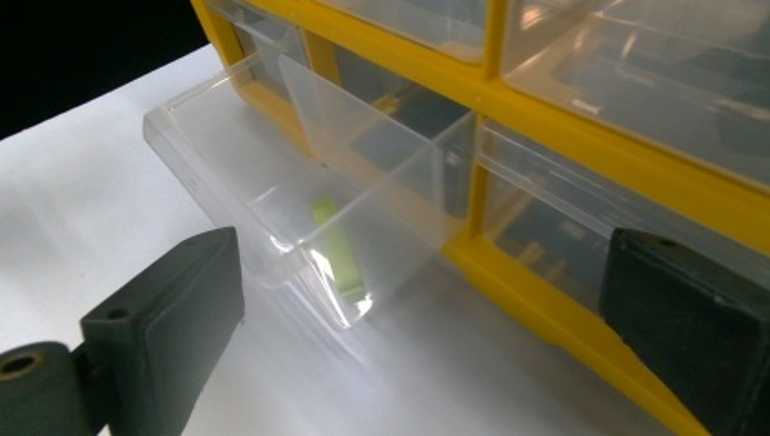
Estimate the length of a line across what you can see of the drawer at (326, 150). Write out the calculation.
Actual size ≈ 13.7 cm
Endpoints: (254, 56), (416, 268)
Size in the image = √((416 − 254)² + (268 − 56)²) = 267 px
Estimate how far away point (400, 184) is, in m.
0.143
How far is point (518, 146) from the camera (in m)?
0.139
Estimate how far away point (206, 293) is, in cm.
7.5
